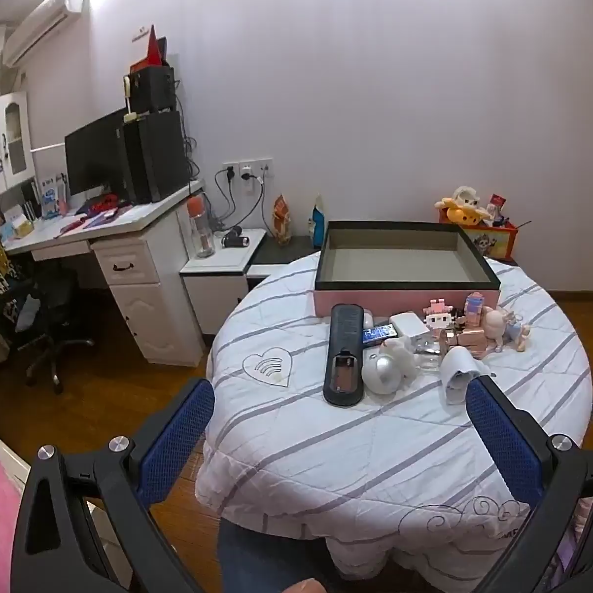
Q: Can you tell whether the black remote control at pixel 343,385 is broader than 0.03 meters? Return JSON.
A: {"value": true}
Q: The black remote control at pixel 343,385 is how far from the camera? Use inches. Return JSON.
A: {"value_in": 13.1}
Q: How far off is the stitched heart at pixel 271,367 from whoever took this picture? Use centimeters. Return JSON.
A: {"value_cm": 36.7}
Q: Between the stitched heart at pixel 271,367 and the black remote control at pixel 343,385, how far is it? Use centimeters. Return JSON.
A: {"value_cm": 9.5}
